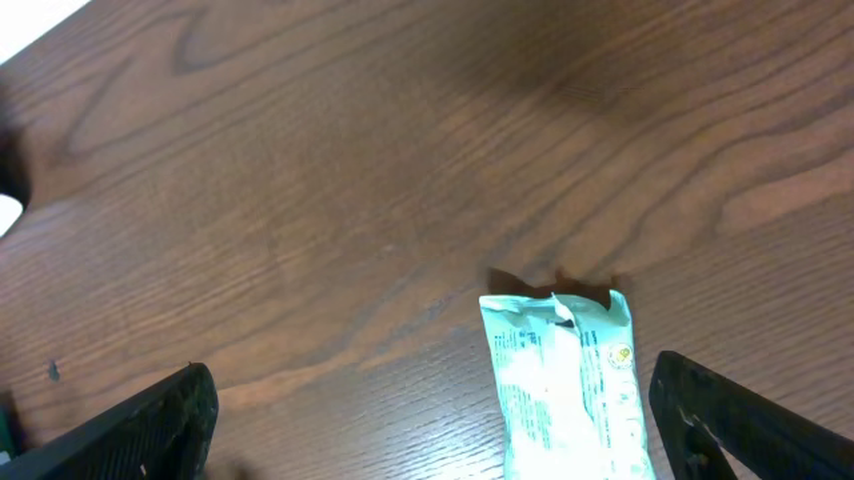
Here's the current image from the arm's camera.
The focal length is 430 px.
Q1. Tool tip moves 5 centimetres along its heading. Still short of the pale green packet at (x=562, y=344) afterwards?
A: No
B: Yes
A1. B: Yes

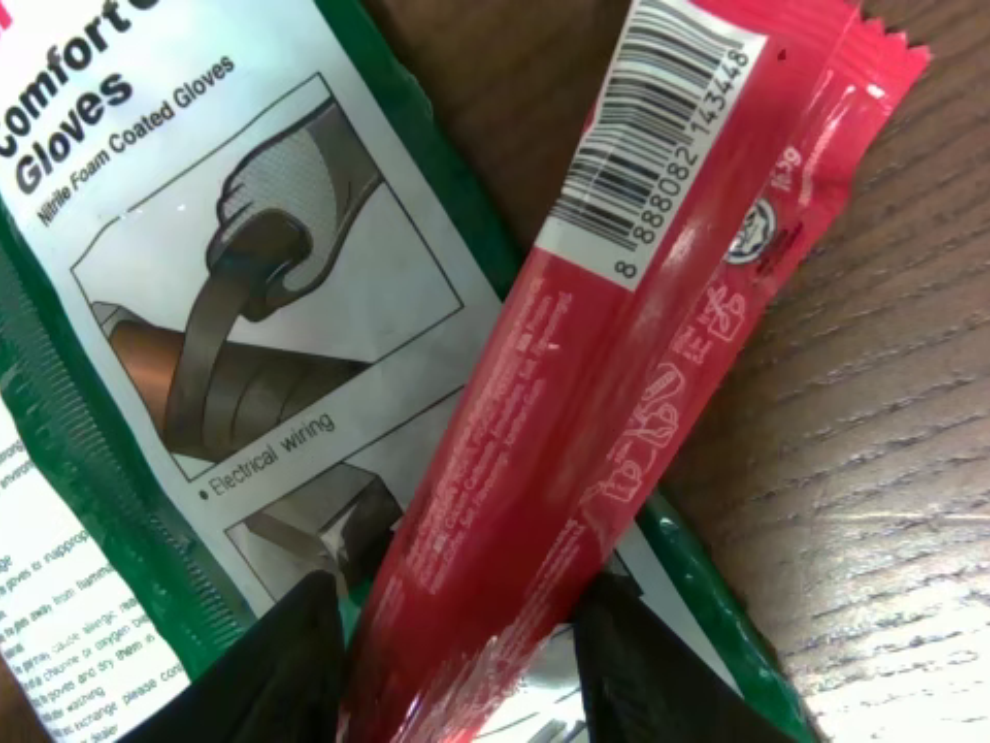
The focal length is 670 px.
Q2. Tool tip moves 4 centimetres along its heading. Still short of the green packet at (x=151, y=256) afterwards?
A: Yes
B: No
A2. B: No

